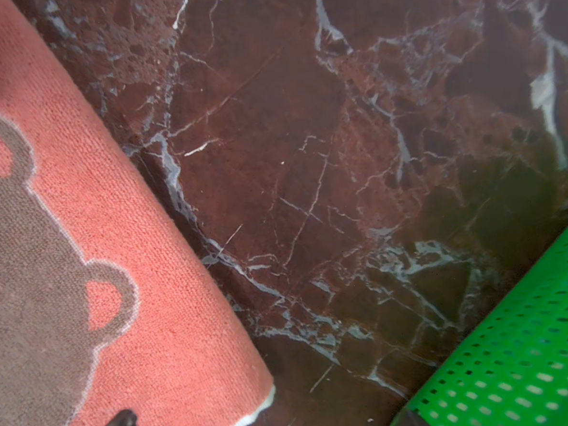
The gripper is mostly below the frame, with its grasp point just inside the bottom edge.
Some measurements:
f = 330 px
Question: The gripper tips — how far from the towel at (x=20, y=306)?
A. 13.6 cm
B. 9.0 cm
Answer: A. 13.6 cm

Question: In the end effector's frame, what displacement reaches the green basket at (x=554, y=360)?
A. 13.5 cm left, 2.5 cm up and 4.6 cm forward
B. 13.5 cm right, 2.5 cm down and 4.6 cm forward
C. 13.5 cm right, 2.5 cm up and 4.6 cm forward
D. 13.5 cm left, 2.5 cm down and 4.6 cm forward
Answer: B. 13.5 cm right, 2.5 cm down and 4.6 cm forward

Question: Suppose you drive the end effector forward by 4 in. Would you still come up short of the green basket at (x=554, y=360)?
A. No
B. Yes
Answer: A. No

